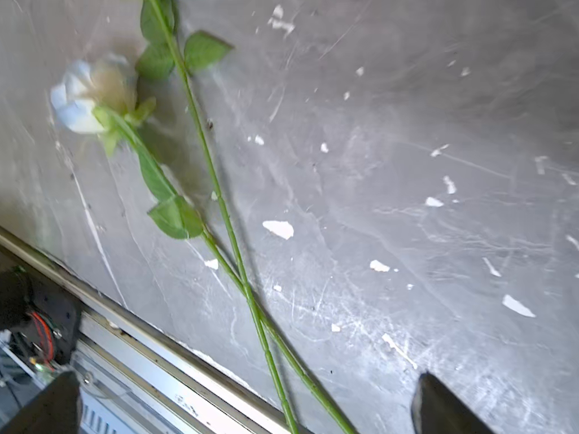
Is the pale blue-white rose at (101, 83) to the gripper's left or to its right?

left

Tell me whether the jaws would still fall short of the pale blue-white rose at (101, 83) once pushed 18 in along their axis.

no

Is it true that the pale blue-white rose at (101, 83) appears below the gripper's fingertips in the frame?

no

